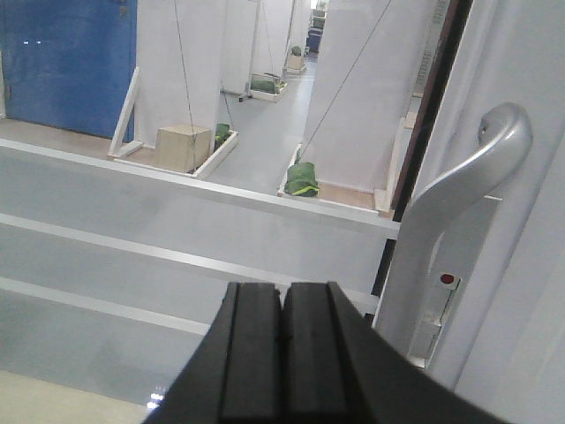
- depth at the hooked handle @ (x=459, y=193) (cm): 24.8
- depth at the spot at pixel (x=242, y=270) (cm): 36.2
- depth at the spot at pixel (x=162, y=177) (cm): 34.4
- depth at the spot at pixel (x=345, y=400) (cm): 7.6
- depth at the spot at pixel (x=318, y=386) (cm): 7.9
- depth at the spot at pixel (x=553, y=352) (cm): 33.0
